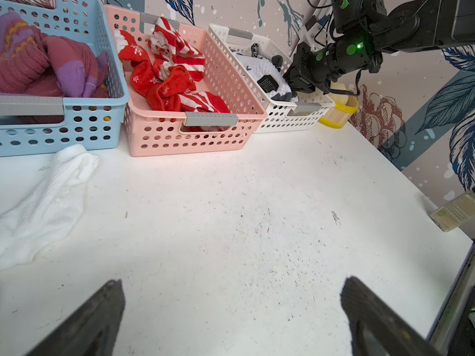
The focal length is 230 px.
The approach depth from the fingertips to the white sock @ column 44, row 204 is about 0.117 metres.
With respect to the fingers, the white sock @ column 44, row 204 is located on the left.
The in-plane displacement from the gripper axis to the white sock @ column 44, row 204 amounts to 0.178 metres left and 0.051 metres down.
